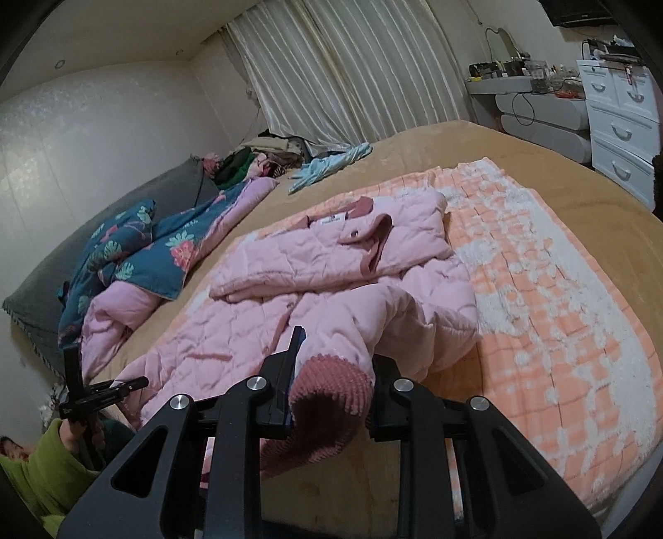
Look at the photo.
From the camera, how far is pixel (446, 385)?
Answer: 215 mm.
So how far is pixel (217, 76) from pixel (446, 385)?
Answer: 3689 mm.
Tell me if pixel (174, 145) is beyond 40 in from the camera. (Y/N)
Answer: Y.
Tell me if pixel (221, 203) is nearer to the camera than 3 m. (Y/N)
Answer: Y.
